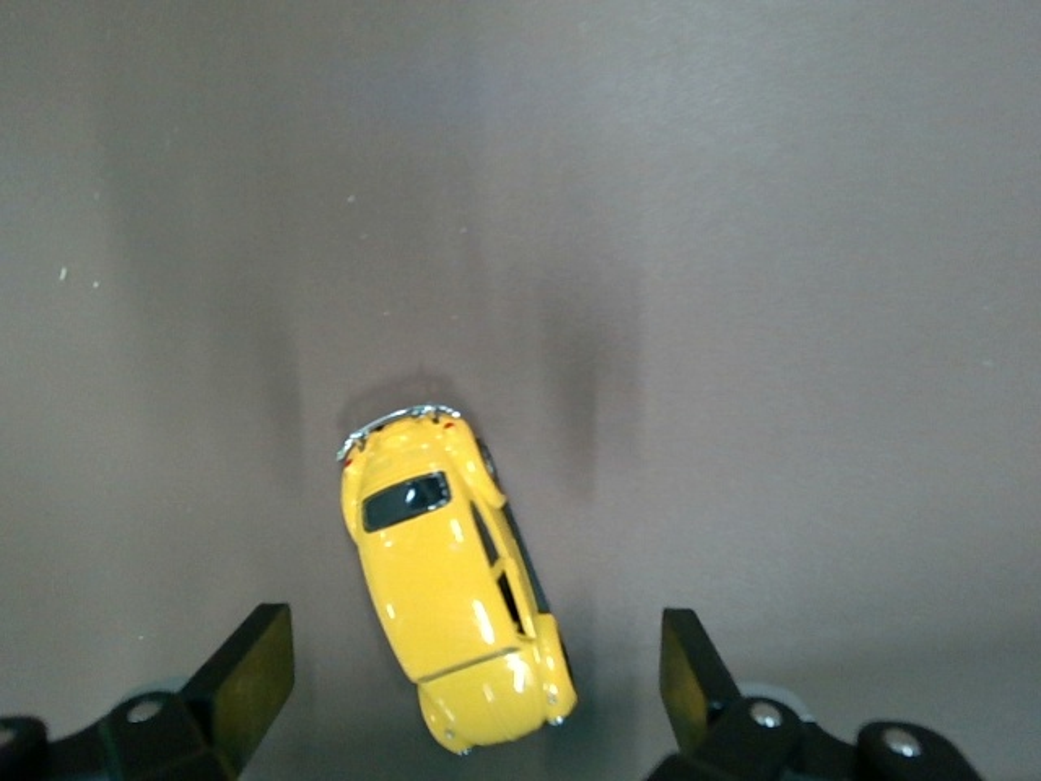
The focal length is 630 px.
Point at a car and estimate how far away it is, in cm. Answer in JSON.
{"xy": [457, 594], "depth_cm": 17.3}
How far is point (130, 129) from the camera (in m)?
0.195
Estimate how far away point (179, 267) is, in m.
0.199
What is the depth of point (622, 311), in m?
0.197
